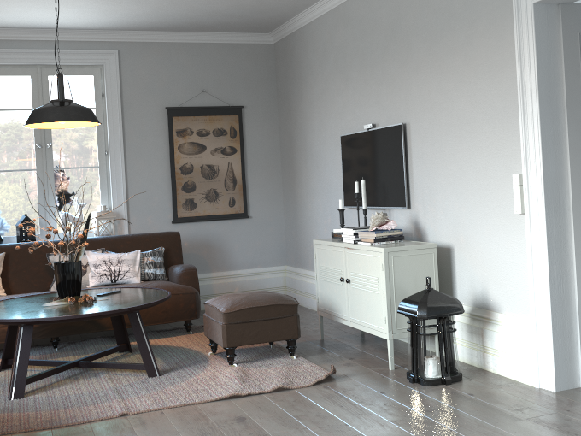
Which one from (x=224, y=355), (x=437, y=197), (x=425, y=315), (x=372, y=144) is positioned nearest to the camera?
(x=425, y=315)

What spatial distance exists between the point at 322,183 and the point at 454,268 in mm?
2181

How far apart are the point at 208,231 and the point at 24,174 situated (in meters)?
1.80

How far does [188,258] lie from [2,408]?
3271mm

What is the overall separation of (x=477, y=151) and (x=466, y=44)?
0.67 m

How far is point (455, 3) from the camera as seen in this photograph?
465 centimetres

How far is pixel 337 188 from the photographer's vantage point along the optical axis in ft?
21.4

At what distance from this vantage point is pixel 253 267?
7737mm

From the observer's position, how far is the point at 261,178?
7.75m

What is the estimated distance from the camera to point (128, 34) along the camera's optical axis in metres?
7.21

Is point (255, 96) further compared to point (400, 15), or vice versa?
point (255, 96)

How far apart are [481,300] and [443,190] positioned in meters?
0.77

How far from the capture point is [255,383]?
4.54 m

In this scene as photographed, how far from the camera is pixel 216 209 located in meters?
7.56

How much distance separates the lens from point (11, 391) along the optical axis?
14.9 ft

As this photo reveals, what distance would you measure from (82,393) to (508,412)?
8.05 ft

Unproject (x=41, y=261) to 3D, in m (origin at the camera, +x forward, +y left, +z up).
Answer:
(6.42, 2.09, -0.36)

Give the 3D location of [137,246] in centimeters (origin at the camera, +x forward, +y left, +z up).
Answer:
(671, 134, -25)

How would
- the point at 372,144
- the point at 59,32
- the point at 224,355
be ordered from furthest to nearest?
1. the point at 59,32
2. the point at 372,144
3. the point at 224,355

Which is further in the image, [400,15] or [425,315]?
[400,15]

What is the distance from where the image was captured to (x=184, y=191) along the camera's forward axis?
7436mm

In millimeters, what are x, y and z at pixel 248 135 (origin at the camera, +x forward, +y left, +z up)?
(7692, 430, 840)

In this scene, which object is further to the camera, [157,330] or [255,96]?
[255,96]
